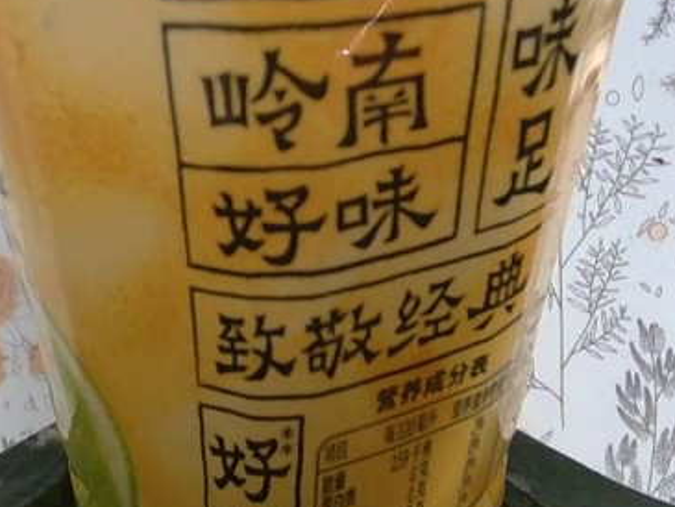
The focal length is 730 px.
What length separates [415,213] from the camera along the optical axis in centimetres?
5.5

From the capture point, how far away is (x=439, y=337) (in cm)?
6.2

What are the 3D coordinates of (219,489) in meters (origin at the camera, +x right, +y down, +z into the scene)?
(-0.010, 0.021, 0.062)

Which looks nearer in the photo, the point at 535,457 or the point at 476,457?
the point at 476,457

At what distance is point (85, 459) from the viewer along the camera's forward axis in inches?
2.74

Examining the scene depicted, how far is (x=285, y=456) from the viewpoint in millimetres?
60

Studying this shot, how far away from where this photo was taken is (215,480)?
2.42 inches

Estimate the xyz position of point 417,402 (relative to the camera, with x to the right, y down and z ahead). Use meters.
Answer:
(0.007, 0.013, 0.064)

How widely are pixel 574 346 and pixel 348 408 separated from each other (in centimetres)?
28.3

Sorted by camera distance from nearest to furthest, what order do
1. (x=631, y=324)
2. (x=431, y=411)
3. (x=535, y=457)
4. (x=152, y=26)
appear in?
(x=152, y=26) < (x=431, y=411) < (x=535, y=457) < (x=631, y=324)

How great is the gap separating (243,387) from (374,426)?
0.013m

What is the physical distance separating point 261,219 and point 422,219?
0.013 m

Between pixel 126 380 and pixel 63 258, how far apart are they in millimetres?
11

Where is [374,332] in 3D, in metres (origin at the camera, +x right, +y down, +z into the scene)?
(0.003, 0.006, 0.058)

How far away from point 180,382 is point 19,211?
19 millimetres

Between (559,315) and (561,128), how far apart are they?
0.917 ft

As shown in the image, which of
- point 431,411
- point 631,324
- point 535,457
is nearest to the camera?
point 431,411

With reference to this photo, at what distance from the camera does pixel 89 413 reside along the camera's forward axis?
0.064 m

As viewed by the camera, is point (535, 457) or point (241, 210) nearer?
point (241, 210)

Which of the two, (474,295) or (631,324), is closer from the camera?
(474,295)

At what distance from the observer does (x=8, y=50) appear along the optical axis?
0.159ft

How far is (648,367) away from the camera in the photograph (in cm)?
31.5

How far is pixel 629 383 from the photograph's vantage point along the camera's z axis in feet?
1.033
